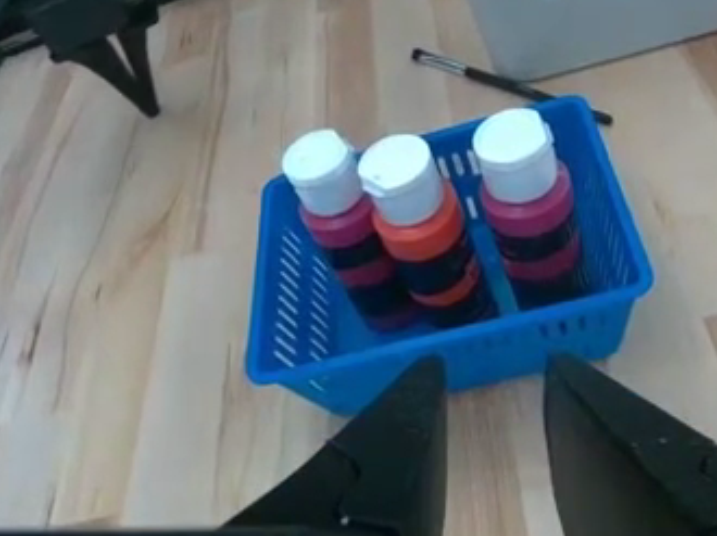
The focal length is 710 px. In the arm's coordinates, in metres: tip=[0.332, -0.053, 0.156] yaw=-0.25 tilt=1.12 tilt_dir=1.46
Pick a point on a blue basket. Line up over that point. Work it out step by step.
Blue basket: at (326, 367)
Spot straight below the gripper: below the picture
Gap right in the picture ~ -0.083 m
Gap up in the picture ~ 0.087 m
Picture right, in the arm's axes = (cos(yaw), sin(yaw)) = (cos(-0.25), sin(-0.25)) = (0.969, -0.247)
Picture up, in the arm's axes = (-sin(yaw), cos(yaw)) = (0.247, 0.969)
Move = gap right * picture right + gap up * picture up = -0.083 * (0.969, -0.247) + 0.087 * (0.247, 0.969) = (-0.059, 0.105) m
Target = tip + move = (0.332, -0.053) + (-0.059, 0.105) = (0.273, 0.052) m
Length of the move = sqrt((-0.059)**2 + 0.105**2) = 0.120 m
Lined up before the move (within 0.02 m)? 0.120 >= 0.02, so no
